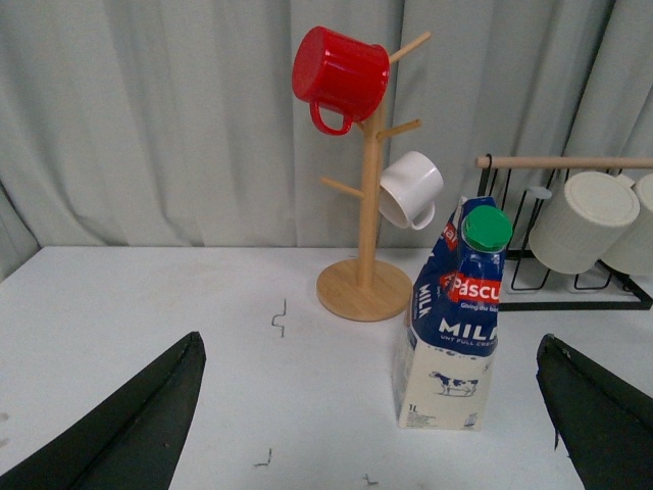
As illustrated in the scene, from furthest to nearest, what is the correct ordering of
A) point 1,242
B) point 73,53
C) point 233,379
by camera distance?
point 1,242 → point 73,53 → point 233,379

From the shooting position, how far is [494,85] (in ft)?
1.622

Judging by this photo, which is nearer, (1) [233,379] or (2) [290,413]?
(2) [290,413]

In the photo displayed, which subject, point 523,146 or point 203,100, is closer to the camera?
point 203,100

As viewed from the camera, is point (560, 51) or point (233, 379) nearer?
point (233, 379)

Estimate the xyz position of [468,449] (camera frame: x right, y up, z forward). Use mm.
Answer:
(122, -170, 347)

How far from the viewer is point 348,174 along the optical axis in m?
0.545

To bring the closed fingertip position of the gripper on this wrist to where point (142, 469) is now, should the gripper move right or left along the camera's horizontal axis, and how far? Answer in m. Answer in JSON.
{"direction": "left", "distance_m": 0.043}

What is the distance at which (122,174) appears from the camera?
1.798ft

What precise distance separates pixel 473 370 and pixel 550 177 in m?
0.320

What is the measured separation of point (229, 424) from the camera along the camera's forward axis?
0.372 meters

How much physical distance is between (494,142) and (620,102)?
14.7 cm

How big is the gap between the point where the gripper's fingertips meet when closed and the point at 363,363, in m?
0.351

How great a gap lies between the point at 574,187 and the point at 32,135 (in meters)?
0.657

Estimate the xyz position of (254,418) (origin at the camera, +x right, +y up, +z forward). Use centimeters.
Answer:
(-6.7, -15.5, 37.7)

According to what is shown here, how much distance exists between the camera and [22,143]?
1.707 ft

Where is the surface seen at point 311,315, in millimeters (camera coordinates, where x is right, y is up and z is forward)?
(-18, -80, 506)

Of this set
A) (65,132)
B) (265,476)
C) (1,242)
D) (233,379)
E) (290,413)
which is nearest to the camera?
(265,476)

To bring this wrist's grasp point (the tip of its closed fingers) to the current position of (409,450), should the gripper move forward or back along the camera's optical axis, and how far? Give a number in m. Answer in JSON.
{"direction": "forward", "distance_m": 0.245}

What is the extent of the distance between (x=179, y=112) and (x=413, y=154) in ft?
0.949

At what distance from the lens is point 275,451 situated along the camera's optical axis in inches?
13.68

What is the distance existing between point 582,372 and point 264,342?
1.341ft

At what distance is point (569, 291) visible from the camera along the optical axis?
545mm

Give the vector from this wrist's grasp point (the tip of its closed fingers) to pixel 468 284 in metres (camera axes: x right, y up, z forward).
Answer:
(0.091, -0.002, 0.183)

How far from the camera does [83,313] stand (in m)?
0.511

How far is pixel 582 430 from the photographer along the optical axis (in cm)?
8.4

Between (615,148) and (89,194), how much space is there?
72.3 centimetres
